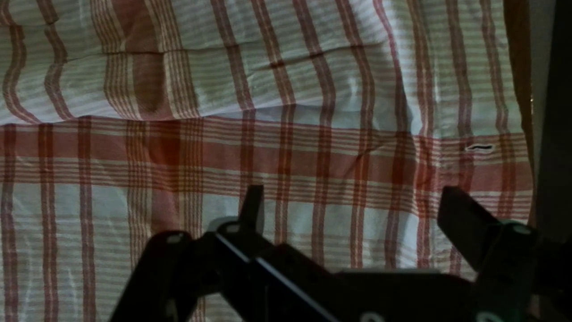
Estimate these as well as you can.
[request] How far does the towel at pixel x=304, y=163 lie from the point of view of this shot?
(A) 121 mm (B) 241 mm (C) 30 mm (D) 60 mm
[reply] B
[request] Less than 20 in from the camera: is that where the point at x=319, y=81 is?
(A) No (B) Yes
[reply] B
